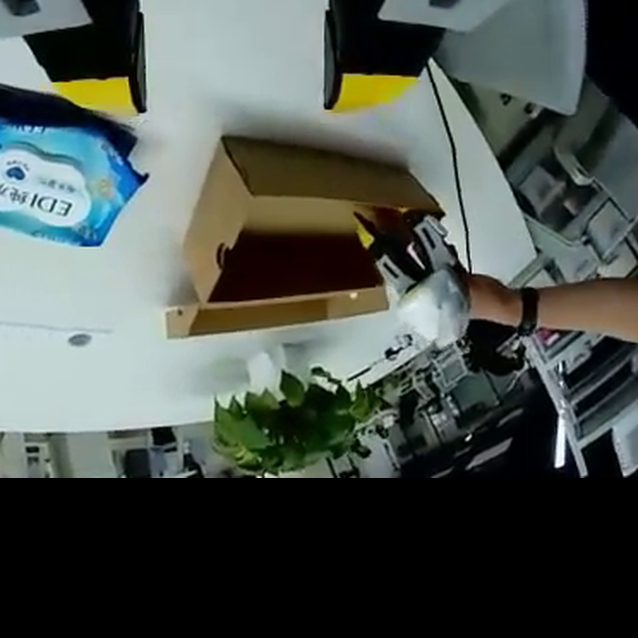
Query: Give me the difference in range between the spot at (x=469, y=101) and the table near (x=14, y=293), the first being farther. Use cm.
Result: Around 136.4 cm deeper.
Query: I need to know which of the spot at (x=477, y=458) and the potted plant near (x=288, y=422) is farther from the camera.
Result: The spot at (x=477, y=458) is more distant.
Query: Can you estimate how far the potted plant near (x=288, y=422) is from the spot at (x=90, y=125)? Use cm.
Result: My estimate is 64.8 cm.
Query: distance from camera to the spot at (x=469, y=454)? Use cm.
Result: The spot at (x=469, y=454) sits about 494.9 cm away.
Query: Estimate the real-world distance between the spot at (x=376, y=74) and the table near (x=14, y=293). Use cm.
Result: I'd say 46.4 cm.
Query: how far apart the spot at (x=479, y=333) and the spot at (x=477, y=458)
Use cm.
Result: The distance is about 378.7 cm.
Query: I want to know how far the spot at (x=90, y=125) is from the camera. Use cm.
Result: Its depth is about 22.7 cm.
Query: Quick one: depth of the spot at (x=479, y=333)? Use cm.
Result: About 264.2 cm.
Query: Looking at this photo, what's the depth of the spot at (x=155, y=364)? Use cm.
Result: I'd say 63.0 cm.
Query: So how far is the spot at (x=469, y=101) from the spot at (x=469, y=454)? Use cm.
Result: It comes to 563.2 cm.
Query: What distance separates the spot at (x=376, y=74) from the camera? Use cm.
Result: Roughly 9.0 cm.
